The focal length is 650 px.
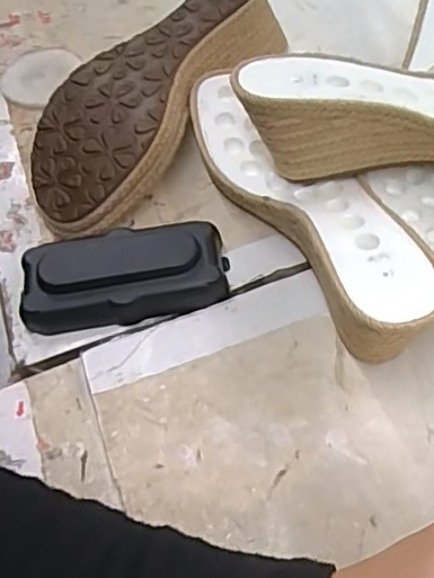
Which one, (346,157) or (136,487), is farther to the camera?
(346,157)

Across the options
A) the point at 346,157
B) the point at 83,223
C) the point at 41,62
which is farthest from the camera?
the point at 41,62

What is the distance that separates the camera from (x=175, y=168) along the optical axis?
406 mm

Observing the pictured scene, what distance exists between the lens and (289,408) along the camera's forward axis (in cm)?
33.3

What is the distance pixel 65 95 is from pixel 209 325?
0.172m

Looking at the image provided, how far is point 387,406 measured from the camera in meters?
0.327

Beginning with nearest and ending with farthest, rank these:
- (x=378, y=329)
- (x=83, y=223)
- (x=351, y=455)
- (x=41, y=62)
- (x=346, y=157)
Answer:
(x=378, y=329) → (x=351, y=455) → (x=346, y=157) → (x=83, y=223) → (x=41, y=62)

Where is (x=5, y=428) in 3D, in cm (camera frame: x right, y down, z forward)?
(-10.0, 6.6, 34.3)

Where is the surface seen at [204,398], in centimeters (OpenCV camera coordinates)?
(-0.5, 5.4, 34.0)

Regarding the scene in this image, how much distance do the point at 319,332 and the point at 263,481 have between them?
8.2 cm

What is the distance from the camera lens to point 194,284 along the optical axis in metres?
0.361

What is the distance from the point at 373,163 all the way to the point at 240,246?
0.307ft

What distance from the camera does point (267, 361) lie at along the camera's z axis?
347 millimetres

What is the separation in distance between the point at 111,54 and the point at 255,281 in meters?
0.174

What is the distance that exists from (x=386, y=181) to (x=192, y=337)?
0.145 m

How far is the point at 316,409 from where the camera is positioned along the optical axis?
0.331 meters

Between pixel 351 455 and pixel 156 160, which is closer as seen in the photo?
pixel 351 455

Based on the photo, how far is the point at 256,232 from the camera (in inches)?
15.53

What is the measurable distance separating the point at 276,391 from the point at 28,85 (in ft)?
0.942

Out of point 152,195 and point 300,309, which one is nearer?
point 300,309

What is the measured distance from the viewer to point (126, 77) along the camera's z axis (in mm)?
403

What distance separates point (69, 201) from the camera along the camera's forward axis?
0.385 metres

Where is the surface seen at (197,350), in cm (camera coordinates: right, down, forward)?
(-0.9, 3.2, 35.5)
